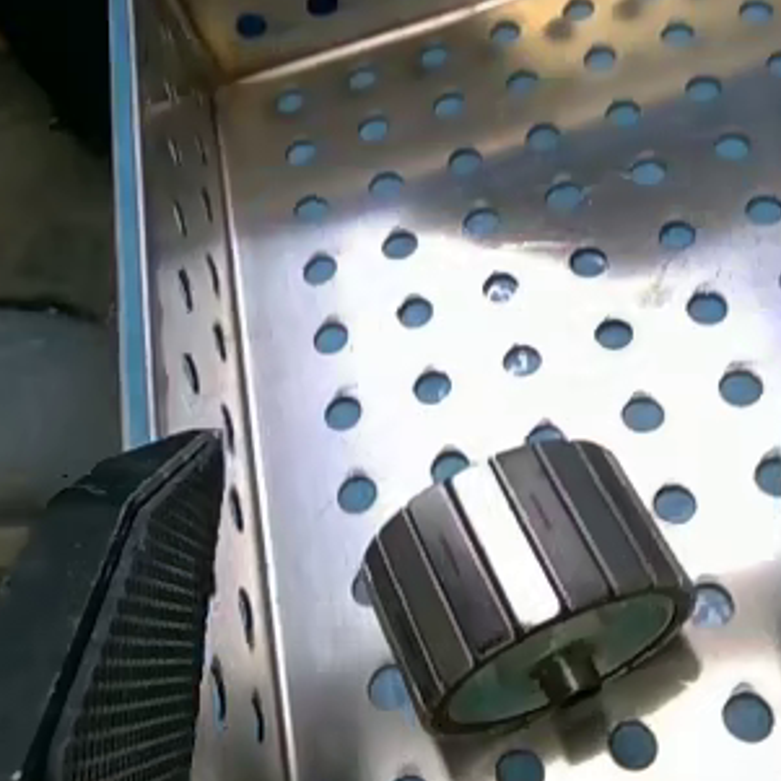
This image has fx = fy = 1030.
check: width of the metal roller < 2 centimeters?
[1] Yes
[2] No
2

